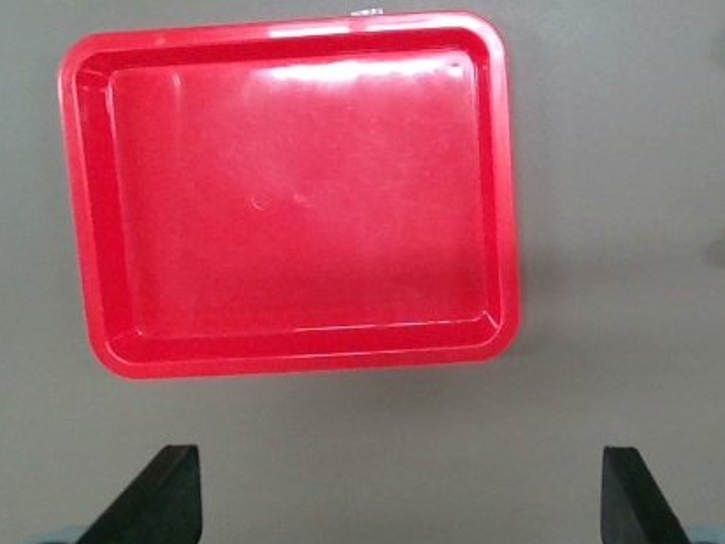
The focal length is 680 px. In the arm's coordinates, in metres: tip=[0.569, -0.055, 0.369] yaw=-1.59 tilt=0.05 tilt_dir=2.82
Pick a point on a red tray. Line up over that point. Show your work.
Red tray: pixel (294, 192)
Where the gripper would land: (440, 218)
Offset right in the image ≈ -0.114 m
Offset up in the image ≈ 0.023 m
Image right, in the arm's axes = (cos(yaw), sin(yaw)) = (cos(-1.59), sin(-1.59)) = (-0.019, -1.000)
Image up, in the arm's axes = (-sin(yaw), cos(yaw)) = (1.000, -0.019)
Move = offset right * image right + offset up * image up = -0.114 * (-0.019, -1.000) + 0.023 * (1.000, -0.019) = (0.025, 0.114) m
Goal = tip + move = (0.569, -0.055) + (0.025, 0.114) = (0.594, 0.059) m
Distance to move = sqrt(0.025^2 + 0.114^2) = 0.117 m
Lined up before the move (within 0.02 m)? 0.117 >= 0.02, so no
